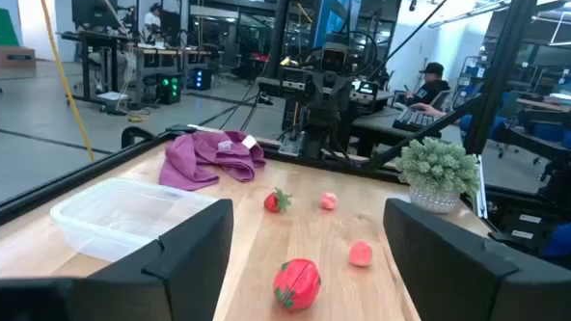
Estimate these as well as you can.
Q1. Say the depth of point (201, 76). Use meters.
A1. about 4.56 m

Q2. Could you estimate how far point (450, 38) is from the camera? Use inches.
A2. about 149 in

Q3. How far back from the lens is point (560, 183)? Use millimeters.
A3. about 748 mm

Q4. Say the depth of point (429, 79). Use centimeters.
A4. about 343 cm

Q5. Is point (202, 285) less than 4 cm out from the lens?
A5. no

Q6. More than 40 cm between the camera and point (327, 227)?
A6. yes

